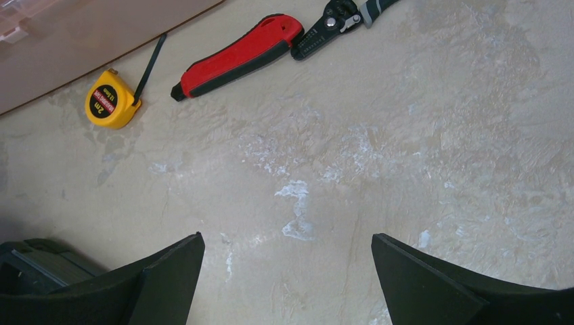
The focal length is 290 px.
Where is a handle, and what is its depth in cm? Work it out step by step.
Position in the image: (266, 43)
Edge pixels: (175, 99), (297, 21)
Apparent size = √((297 - 175)² + (99 - 21)²) = 145 px
True size ≈ 15.6 cm
Distance from the camera = focal length · true size / apparent size = 290 · 15.6 / 145 = 31.2 cm
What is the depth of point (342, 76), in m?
0.290
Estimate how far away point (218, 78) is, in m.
0.307
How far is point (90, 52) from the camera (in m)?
0.324
